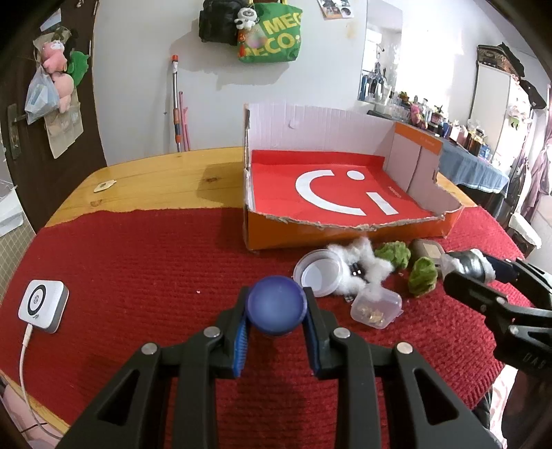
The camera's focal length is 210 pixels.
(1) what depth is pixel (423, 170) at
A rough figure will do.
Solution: Its depth is about 11in.
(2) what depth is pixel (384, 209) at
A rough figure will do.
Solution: Its depth is about 10in.
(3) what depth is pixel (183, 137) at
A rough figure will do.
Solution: Its depth is about 42in.
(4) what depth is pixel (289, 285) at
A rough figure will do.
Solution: Its depth is about 4in.
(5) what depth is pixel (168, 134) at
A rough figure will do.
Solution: Its depth is about 43in.
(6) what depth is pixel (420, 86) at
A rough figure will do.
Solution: Its depth is about 38in.
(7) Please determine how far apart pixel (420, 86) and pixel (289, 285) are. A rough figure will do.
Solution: I get 70in.
